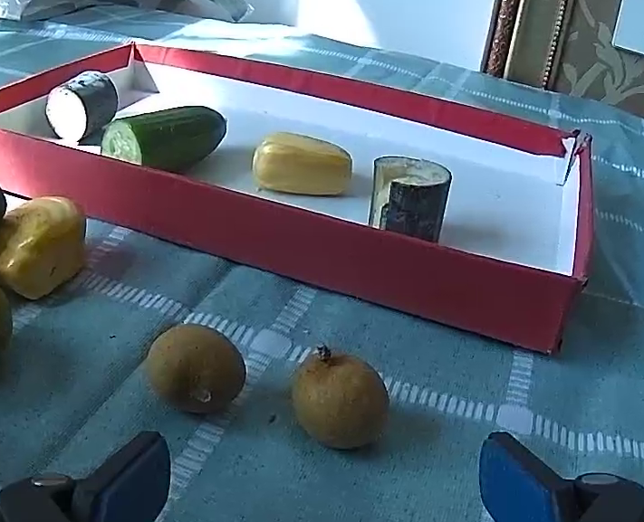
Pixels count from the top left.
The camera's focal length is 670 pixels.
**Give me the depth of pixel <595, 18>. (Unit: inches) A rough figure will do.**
About 26in from the camera.

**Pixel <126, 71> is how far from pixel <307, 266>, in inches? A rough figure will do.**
I'd say 10in.

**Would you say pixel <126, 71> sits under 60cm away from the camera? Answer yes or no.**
yes

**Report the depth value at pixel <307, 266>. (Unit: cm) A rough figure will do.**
Roughly 27cm.

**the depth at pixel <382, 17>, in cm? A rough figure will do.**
Around 80cm.

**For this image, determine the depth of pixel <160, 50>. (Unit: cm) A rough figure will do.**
Around 46cm.

